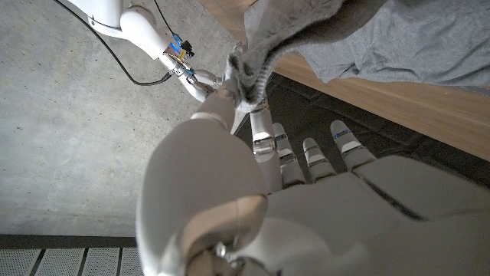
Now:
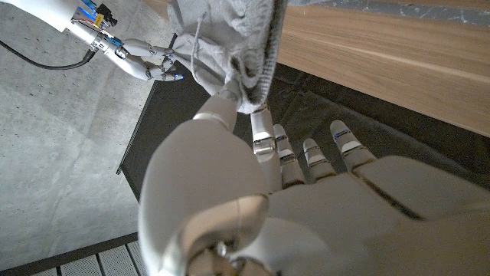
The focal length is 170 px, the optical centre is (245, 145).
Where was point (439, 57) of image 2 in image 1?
out of view
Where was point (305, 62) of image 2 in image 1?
[426, 126]
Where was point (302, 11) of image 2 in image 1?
[442, 92]
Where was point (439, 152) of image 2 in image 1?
out of view
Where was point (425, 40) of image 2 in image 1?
out of view
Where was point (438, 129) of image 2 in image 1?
out of view
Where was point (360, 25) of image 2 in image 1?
out of view
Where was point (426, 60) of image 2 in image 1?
out of view
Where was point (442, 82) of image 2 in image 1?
out of view
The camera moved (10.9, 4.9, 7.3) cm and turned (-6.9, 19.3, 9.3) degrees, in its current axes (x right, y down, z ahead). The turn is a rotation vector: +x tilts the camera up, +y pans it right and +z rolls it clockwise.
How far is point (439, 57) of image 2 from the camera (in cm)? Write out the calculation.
In image 1: out of view, so can't triangulate
Depth by eye ≈ 24.2 cm
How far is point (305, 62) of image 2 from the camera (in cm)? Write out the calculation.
In image 1: (426, 126)
Lens distortion: small, but non-square pixels can throw off triangulation
Depth by eye ≈ 47.5 cm
